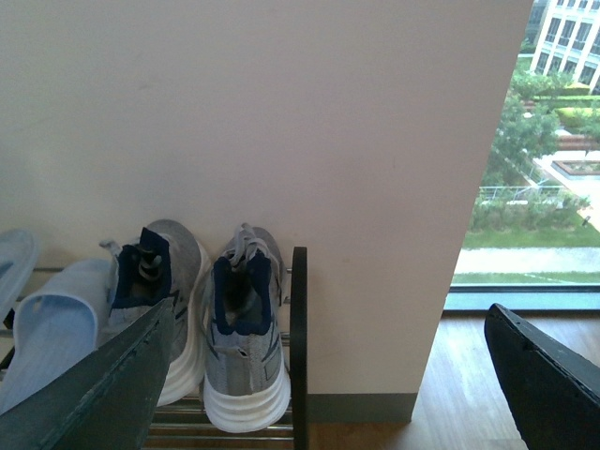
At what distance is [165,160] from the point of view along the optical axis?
517 mm

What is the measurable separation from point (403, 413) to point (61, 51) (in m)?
0.921

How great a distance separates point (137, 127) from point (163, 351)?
472 millimetres

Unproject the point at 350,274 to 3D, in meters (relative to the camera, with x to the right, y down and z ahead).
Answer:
(0.082, 0.073, 0.613)

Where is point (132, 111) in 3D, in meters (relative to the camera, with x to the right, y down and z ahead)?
(-0.218, -0.154, 0.483)

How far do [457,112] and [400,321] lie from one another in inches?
14.67

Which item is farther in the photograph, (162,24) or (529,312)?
(529,312)

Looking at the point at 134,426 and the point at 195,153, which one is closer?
the point at 134,426

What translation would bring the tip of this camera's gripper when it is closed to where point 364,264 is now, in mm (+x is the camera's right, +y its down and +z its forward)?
(95, 35, 503)

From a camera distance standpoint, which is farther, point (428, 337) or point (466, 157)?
point (428, 337)

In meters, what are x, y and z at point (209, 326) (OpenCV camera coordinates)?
(-0.100, 0.108, 0.412)

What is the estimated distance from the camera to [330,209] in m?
0.553

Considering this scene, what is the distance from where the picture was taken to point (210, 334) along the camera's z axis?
1.343ft

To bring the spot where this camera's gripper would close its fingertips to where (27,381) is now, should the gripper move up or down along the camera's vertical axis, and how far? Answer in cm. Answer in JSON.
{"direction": "down", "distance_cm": 13.2}

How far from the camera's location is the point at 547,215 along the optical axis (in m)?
1.065

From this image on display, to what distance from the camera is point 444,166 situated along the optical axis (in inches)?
20.64

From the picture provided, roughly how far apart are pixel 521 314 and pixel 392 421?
622mm

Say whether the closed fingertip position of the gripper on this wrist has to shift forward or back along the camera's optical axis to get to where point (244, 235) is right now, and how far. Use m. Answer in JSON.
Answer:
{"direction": "forward", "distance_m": 0.381}

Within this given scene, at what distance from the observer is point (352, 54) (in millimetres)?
450

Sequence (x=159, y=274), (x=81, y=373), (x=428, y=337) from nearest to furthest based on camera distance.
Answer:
(x=81, y=373), (x=159, y=274), (x=428, y=337)

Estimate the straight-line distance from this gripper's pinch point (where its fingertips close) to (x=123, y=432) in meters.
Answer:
0.054

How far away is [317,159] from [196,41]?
20.9 cm

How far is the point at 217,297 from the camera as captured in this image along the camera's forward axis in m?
0.406

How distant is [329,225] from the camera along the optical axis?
1.856 feet

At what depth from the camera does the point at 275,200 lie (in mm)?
546

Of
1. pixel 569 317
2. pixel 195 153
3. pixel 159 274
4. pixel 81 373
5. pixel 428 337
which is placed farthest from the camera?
pixel 569 317

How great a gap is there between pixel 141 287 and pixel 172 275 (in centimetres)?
3.5
